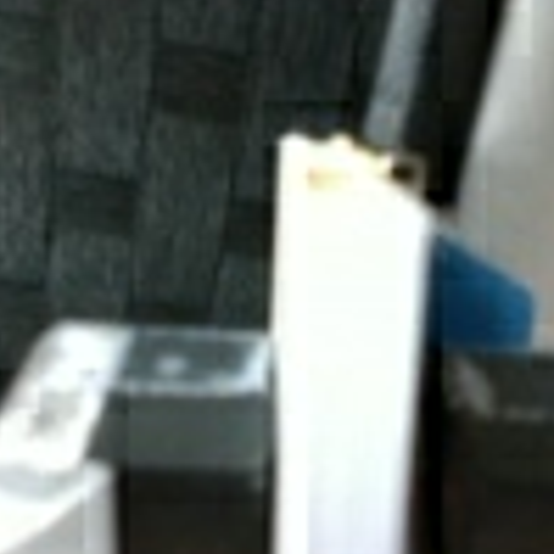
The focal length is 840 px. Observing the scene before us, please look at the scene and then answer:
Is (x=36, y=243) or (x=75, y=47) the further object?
(x=36, y=243)

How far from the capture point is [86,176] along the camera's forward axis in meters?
0.354

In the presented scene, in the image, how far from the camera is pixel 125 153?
0.347 meters

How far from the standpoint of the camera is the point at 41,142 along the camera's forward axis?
1.139 ft

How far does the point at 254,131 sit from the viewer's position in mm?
338

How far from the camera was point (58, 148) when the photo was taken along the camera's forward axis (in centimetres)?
34.8

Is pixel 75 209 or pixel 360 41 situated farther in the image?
pixel 75 209

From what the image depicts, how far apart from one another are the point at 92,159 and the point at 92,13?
0.059 meters

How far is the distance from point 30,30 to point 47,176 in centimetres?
5.9

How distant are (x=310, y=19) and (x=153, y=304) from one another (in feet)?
0.488

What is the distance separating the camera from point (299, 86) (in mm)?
327

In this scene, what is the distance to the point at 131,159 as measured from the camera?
349 millimetres

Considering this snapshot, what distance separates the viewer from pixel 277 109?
1.092 feet

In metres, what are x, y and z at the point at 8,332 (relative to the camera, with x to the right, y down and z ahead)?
(-0.124, 0.026, 0.400)

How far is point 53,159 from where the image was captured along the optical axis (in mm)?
351

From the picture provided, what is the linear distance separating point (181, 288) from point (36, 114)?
0.096 meters

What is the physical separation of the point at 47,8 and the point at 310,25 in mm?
97

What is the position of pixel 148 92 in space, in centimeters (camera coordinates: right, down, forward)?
(-5.0, -7.1, 33.2)

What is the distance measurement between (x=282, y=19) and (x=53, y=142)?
0.106 m

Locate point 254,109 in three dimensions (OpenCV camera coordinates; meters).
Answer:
(-0.009, -0.066, 0.333)

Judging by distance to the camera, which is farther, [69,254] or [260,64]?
[69,254]
